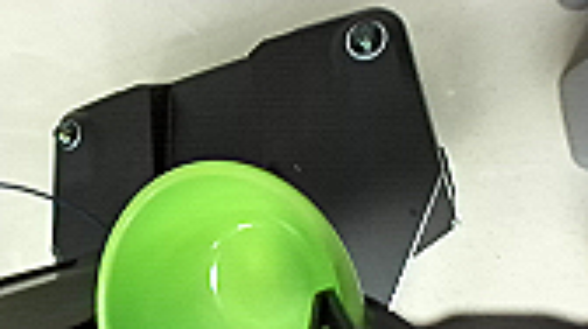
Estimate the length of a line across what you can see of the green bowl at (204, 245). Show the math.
Actual size ≈ 10.9 cm
Endpoints: (106, 245), (344, 245)
Size in pixels = 344 - 106 = 238 px
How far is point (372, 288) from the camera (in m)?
0.371
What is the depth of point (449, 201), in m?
0.389
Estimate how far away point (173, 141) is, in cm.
55.9
